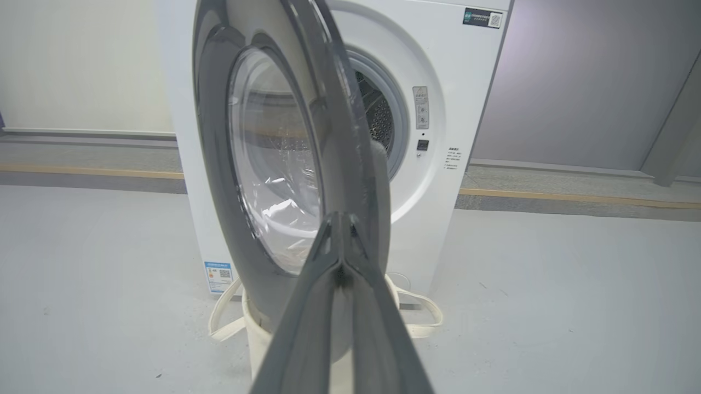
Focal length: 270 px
[request] Work out how far the spot at [63, 83] is from the camera's viewpoint. [millimetres]
[reply] 1215
[request] Work out how far the spot at [530, 373] is from the camera's viewpoint. [millimetres]
[reply] 616
[request] Work out how far the spot at [406, 31] is from the camera's viewpoint. [millimetres]
[reply] 449
[request] Work out how far the spot at [124, 229] is from the camera's viewpoint. [millimetres]
[reply] 970
[request] Work out how far the spot at [451, 254] is from the camera's viewpoint. [millimetres]
[reply] 1007
[request] Work out how far the spot at [400, 279] is from the camera's viewpoint. [millimetres]
[reply] 699
[request] Tell me if the spot at [605, 23] is nearer to the camera than 600 mm.
[reply] No.
